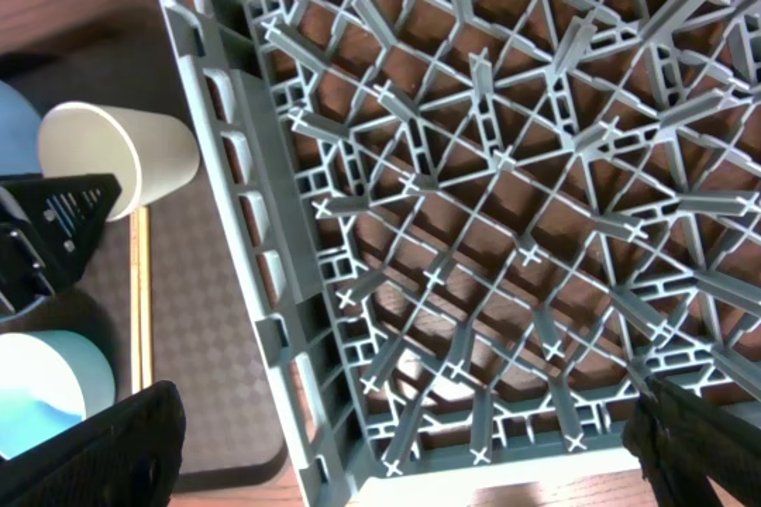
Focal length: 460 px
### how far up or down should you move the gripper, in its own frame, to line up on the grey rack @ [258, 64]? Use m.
Up by 0.057 m

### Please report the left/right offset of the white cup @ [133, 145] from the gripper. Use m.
Left by 0.170 m

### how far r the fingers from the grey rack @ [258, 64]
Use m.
Roughly 0.317 m

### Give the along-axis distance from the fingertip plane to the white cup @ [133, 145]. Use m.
Roughly 0.215 m

